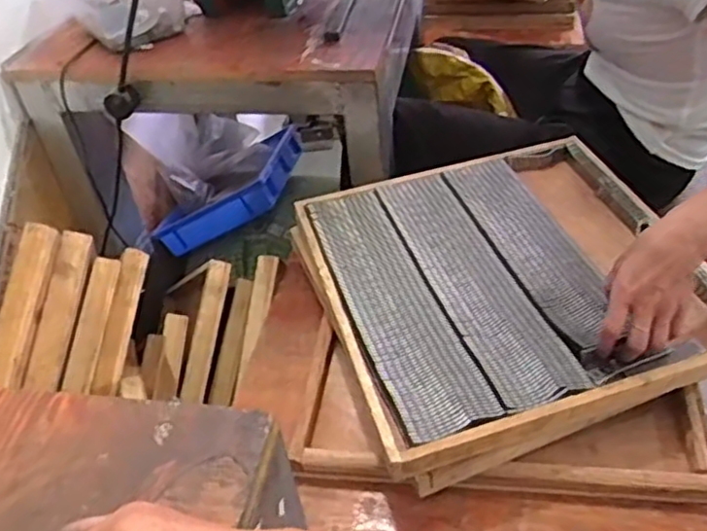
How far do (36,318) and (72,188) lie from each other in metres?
0.44

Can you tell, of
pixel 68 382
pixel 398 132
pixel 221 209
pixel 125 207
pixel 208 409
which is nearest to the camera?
pixel 208 409

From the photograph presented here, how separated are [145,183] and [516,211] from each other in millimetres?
756

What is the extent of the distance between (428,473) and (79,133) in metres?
0.69

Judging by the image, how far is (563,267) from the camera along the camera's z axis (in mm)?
744

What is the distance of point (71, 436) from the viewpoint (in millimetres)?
468

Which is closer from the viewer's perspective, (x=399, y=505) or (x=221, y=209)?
(x=399, y=505)

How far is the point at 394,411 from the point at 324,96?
434 millimetres

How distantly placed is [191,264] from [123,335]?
0.57m

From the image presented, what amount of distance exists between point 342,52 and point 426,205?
0.24 m

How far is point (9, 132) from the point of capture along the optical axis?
37.96 inches

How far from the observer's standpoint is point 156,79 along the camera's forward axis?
0.91 metres

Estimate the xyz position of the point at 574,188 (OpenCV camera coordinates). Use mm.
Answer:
(288, -101, 876)

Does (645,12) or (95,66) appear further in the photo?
(95,66)

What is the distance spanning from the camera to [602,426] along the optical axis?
669mm

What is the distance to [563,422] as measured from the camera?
2.038 ft

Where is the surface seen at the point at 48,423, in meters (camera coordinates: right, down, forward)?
(-0.206, 0.107, 0.477)

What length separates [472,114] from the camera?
38.98 inches

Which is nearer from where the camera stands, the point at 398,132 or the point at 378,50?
the point at 378,50

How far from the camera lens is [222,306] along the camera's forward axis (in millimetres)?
891

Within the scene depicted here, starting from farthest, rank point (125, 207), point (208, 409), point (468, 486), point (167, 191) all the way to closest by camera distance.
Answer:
point (167, 191) → point (125, 207) → point (468, 486) → point (208, 409)

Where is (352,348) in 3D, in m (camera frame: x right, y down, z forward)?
(-0.001, 0.083, 0.683)

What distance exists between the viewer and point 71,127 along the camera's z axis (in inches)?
38.19
